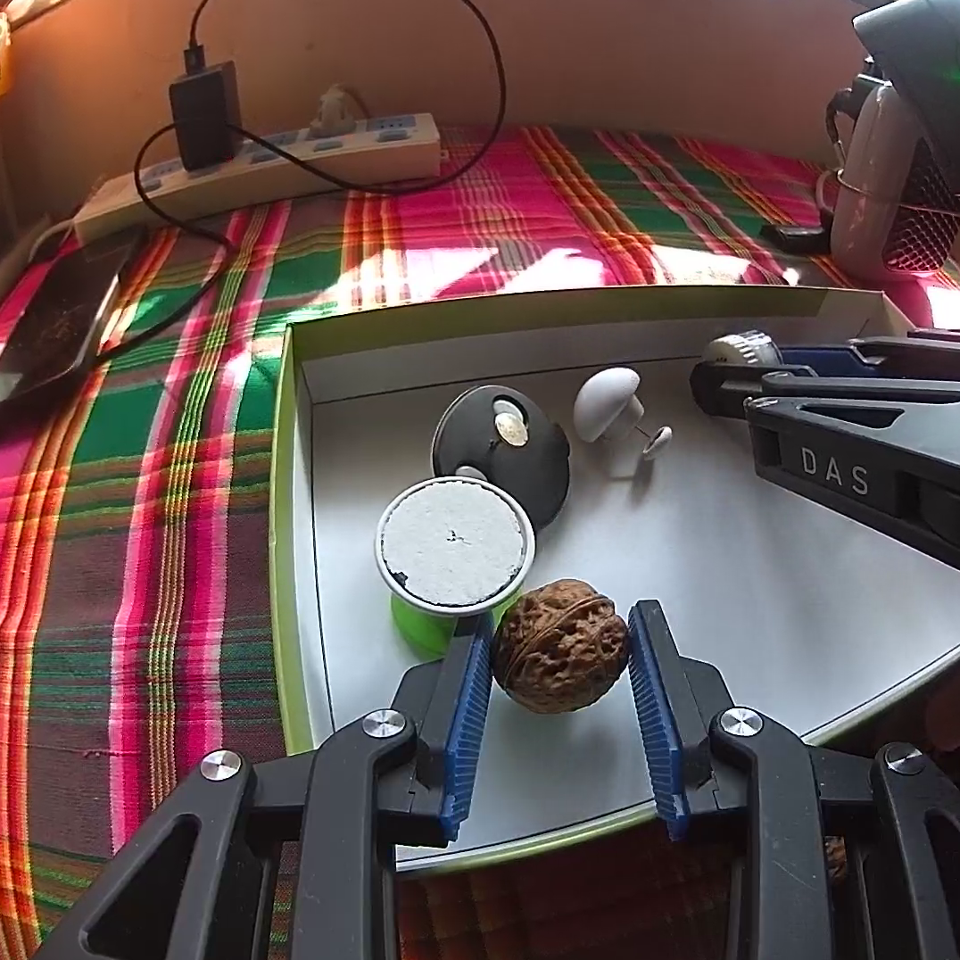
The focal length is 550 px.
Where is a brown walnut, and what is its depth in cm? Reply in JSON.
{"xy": [559, 642], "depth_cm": 10.8}
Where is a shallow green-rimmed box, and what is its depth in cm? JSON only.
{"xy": [559, 302], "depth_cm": 17.1}
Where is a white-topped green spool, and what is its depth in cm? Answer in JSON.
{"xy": [453, 547], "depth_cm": 11.2}
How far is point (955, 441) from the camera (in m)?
0.078
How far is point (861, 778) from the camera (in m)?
0.067
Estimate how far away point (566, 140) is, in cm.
37.4
